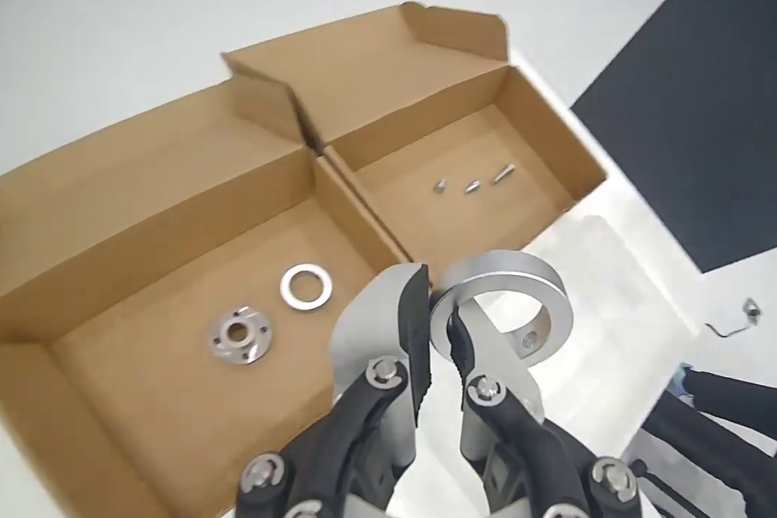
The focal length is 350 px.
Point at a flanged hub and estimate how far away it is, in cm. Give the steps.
Position in the image: (239, 341)
Edges: (229, 313), (253, 362)
Span in the image = √((253 − 229)² + (362 − 313)²) = 55 px
Physical span ≈ 5.1 cm
Distance = focal length × physical span ÷ span in the image = 350 × 5.1 ÷ 55 = 32.5 cm
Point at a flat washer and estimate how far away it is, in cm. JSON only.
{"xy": [307, 286], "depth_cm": 37.5}
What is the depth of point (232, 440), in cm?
31.5
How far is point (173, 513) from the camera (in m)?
0.283
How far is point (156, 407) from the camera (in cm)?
30.3
